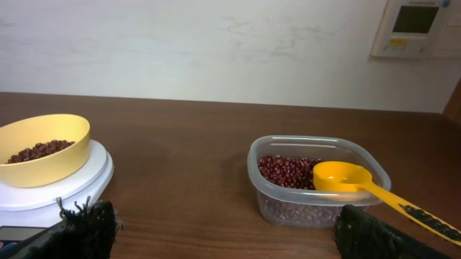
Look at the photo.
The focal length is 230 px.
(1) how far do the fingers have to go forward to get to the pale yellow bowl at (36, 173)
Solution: Around 14.3 centimeters forward.
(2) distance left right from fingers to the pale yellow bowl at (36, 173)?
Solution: About 21.8 centimeters to the left.
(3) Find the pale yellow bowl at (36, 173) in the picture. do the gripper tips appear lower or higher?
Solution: In the picture, the gripper tips appear lower than the pale yellow bowl at (36, 173).
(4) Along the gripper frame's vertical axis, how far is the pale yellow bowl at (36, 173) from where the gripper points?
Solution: It's 8.2 centimeters down.
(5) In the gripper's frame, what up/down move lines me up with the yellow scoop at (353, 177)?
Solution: Go 10.4 centimeters down.
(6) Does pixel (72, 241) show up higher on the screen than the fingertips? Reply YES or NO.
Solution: NO.
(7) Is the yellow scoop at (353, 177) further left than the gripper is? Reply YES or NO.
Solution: NO
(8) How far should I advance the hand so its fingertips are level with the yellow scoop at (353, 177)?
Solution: 16.8 centimeters.
